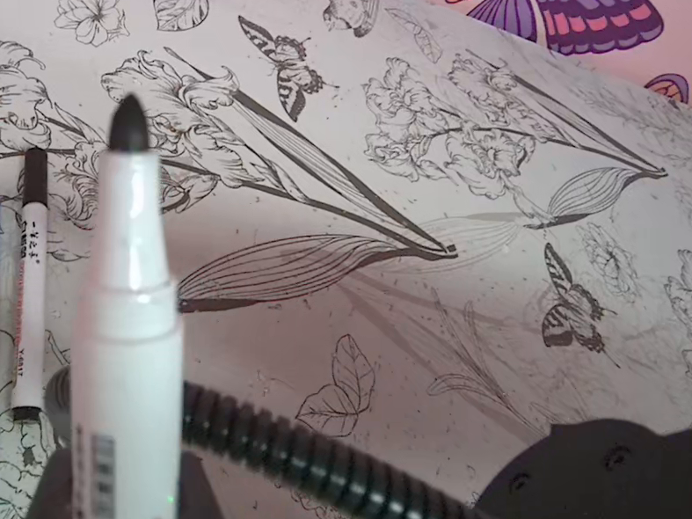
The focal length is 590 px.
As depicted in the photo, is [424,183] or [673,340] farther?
[673,340]

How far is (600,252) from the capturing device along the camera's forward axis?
59.7cm

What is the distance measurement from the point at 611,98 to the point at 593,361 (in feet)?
1.10

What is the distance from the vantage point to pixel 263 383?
34.7cm

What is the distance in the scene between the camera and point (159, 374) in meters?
0.07

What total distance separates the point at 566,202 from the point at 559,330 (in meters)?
0.13

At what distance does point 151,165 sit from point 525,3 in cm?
69.4

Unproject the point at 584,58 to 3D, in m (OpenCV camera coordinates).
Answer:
(0.245, -0.212, 0.763)

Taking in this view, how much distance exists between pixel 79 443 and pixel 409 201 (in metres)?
0.43

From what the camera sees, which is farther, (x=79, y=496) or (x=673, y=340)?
(x=673, y=340)

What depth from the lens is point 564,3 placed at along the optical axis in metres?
0.69

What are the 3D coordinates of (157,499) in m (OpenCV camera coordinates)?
(-0.022, 0.027, 0.072)

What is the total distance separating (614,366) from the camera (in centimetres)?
53.6

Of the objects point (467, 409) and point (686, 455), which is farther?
point (467, 409)

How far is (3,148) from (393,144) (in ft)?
1.01

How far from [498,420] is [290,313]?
5.73 inches

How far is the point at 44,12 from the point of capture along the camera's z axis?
348 millimetres

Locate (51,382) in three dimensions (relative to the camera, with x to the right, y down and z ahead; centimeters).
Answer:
(-13.6, 5.8, 26.7)

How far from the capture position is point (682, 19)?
74.2 centimetres

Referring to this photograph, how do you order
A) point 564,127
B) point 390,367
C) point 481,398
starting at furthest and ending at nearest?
point 564,127
point 481,398
point 390,367

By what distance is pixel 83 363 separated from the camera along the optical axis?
0.212 feet

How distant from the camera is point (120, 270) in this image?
63mm

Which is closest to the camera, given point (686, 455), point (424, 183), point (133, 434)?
point (133, 434)
